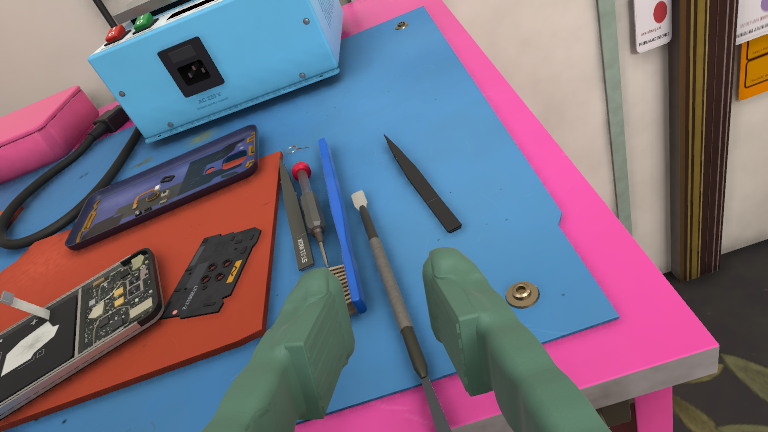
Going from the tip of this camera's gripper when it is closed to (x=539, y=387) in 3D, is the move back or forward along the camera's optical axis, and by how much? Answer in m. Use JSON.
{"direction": "back", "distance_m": 0.070}

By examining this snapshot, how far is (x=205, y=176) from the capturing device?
41.8 cm

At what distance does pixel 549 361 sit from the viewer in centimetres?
11.3

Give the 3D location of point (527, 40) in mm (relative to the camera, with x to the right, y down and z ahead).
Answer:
(211, -258, 755)

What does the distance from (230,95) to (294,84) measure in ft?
0.206

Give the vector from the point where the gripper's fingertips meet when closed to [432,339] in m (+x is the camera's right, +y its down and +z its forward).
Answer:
(0.020, 0.025, 0.052)

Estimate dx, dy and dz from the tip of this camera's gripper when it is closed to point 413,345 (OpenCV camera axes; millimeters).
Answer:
(11, 26, 46)

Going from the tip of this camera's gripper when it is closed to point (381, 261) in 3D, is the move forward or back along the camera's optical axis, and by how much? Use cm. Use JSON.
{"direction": "forward", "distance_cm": 9.2}

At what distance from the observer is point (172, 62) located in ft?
1.544

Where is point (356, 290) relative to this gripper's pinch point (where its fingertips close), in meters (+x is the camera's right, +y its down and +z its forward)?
(-0.015, 0.007, 0.076)

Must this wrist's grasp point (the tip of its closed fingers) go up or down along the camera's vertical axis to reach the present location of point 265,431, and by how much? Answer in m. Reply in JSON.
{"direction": "down", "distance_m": 0.021}

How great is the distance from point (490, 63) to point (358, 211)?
0.180 meters

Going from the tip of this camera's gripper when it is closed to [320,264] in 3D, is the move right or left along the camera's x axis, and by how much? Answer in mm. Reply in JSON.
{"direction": "left", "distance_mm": 37}

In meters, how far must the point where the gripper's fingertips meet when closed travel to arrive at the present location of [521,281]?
0.085

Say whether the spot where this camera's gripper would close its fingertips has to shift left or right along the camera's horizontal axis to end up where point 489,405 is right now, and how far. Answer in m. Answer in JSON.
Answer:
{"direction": "right", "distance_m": 0.039}

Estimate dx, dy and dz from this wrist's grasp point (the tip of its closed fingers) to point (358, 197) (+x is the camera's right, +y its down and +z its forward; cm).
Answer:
(-1.7, -4.1, 14.8)

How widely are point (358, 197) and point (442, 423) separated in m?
0.163

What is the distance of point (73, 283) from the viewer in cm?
36.5

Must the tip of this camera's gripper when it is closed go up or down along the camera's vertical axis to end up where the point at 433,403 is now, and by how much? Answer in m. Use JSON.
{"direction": "down", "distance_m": 0.043}

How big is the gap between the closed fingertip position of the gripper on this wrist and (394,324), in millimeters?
69
